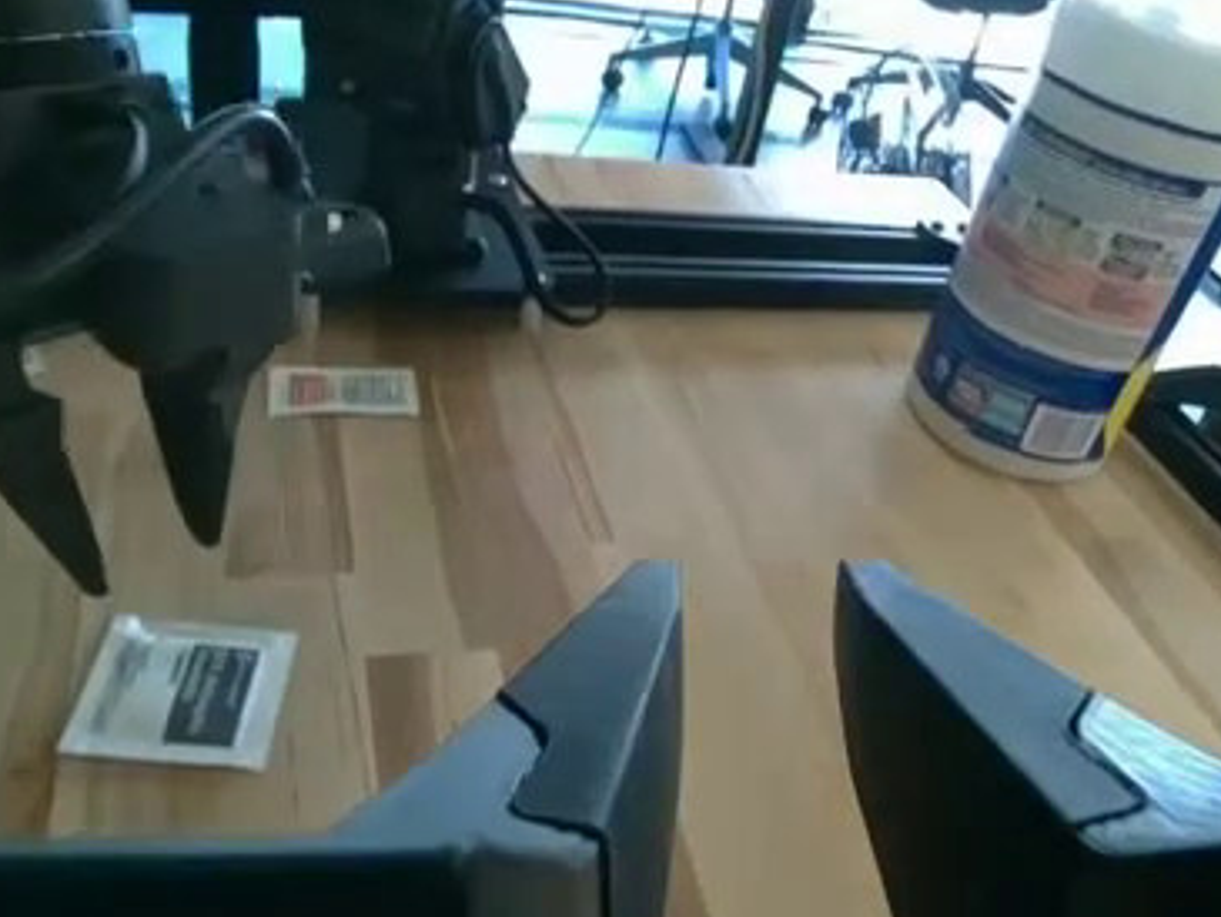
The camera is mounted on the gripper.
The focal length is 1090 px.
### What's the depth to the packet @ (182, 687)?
Around 33.8 cm.

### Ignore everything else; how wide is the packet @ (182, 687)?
The packet @ (182, 687): about 6.0 cm.

